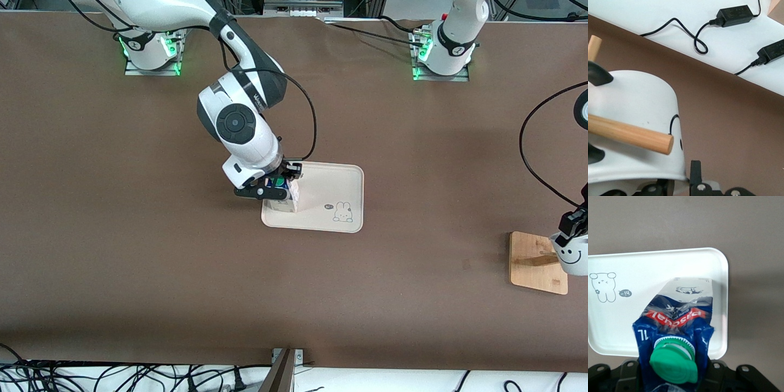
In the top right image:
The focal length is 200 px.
| depth of the rack peg @ (625, 135) | 102 millimetres. |
| the surface at (657, 148) distance to camera | 97 millimetres. |
| measured depth of the surface at (774, 155) | 483 millimetres. |
| the surface at (669, 143) camera depth | 97 millimetres. |
| lens-to-surface at (756, 168) distance | 459 millimetres. |
| distance camera to the surface at (624, 57) | 475 millimetres. |
